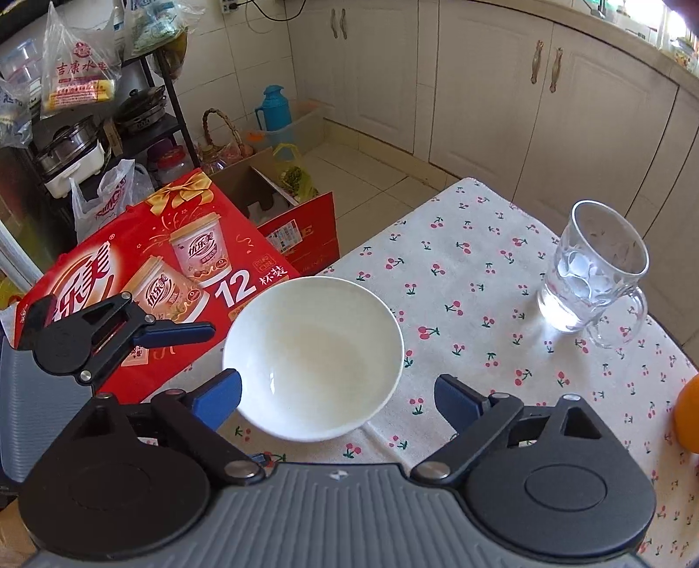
- Of the spot at 95,351 and the spot at 228,269, is the latter farther from the camera?
- yes
- Please tell me the depth of the spot at 312,254 as seen from the camera. (in mm)
- The spot at 312,254 sits about 801 millimeters away.
- Which is closest to the camera between the spot at 115,71 and the spot at 361,77?
- the spot at 115,71
- Which has the lower depth value, the spot at 199,234 or the spot at 217,91?
- The closer one is the spot at 199,234.
